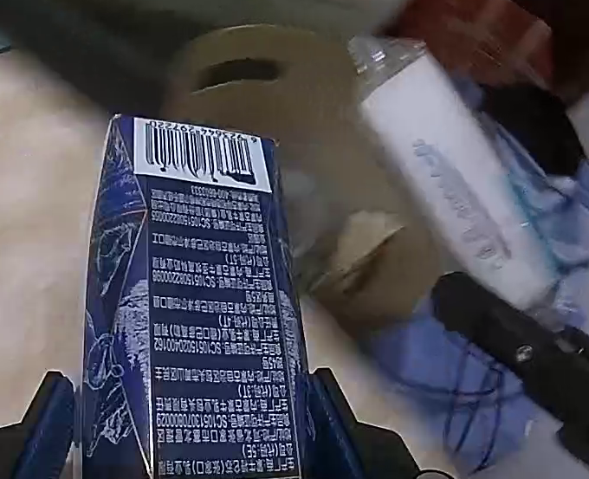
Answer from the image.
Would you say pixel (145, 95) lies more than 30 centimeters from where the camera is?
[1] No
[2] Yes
2
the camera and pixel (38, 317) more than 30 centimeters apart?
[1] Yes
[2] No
2
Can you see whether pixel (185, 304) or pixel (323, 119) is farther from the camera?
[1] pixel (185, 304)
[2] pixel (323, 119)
2
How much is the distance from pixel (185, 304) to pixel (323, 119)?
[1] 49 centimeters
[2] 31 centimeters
2
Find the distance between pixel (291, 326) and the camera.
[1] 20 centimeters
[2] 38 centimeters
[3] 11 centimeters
3
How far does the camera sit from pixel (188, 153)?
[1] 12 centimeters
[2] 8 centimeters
1
